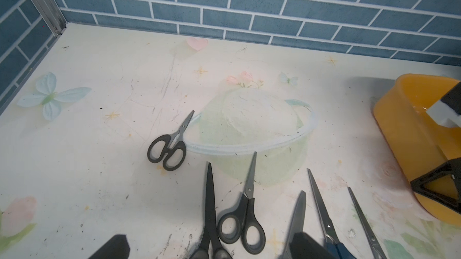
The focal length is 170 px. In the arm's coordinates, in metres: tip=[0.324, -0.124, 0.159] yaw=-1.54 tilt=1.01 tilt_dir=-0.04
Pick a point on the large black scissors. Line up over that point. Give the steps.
Large black scissors: at (200, 256)
Spot straight below the gripper: (197, 242)
Offset right in the picture ≈ 0.005 m
Offset up in the picture ≈ -0.014 m
Picture right, in the arm's axes = (cos(yaw), sin(yaw)) = (cos(-1.54), sin(-1.54)) = (0.031, -1.000)
Picture up, in the arm's axes = (-sin(yaw), cos(yaw)) = (1.000, 0.031)
Move = offset right * picture right + offset up * picture up = 0.005 * (0.031, -1.000) + (-0.014) * (1.000, 0.031) = (-0.014, -0.005) m
New position = tip + move = (0.324, -0.124) + (-0.014, -0.005) = (0.310, -0.129) m
Distance to move = sqrt((-0.014)^2 + (-0.005)^2) = 0.015 m
Lined up before moving (within 0.02 m)? 0.015 < 0.02, so yes
